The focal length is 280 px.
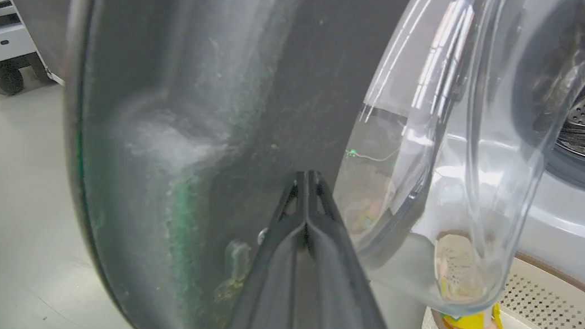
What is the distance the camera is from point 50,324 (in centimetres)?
57.6

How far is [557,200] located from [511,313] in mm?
273

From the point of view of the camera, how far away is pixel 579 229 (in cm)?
40.7

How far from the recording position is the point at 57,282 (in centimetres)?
62.1

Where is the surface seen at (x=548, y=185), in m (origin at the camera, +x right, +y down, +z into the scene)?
(0.433, 0.036, 0.417)

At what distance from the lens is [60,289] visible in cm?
61.2

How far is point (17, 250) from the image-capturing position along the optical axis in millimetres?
666

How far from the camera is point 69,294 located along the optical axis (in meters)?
0.608

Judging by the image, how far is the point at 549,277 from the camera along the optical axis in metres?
0.453

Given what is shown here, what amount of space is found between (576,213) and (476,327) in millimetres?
256

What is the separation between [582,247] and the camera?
1.352 feet

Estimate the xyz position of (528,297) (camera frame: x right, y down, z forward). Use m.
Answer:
(0.470, 0.268, 0.493)

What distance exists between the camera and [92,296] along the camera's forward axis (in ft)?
1.968

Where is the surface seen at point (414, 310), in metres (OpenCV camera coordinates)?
(0.260, 0.317, 0.561)
